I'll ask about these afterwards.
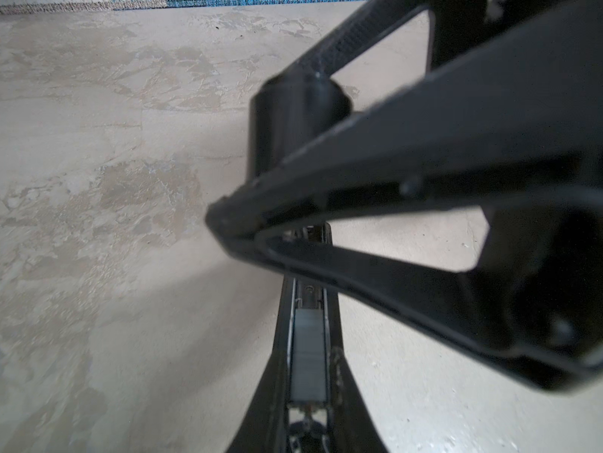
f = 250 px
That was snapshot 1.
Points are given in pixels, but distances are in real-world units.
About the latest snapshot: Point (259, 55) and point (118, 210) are 23.0 cm apart.
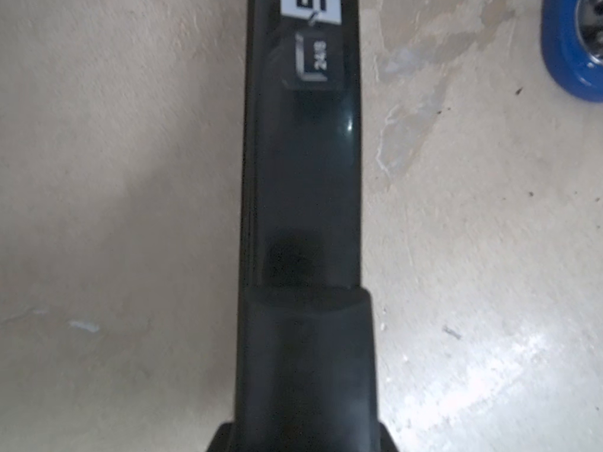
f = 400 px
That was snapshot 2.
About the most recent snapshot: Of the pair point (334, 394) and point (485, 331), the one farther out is point (485, 331).
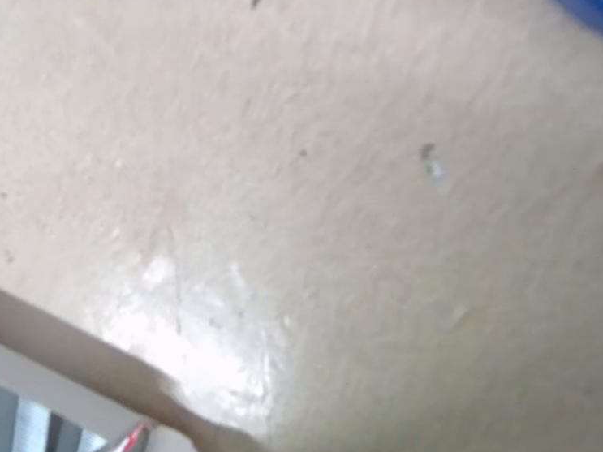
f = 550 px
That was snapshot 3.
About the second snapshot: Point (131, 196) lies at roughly 12.5 cm from the camera.
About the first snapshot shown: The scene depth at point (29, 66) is 24.3 cm.
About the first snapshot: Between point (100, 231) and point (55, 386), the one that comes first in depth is point (55, 386).
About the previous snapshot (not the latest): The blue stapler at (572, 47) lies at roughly 12.2 cm from the camera.
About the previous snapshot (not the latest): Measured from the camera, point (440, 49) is 12.8 cm away.
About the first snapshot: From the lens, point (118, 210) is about 19.7 cm away.
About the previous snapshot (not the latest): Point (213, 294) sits 12.8 cm from the camera.
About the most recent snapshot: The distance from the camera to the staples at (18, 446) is 9.7 cm.
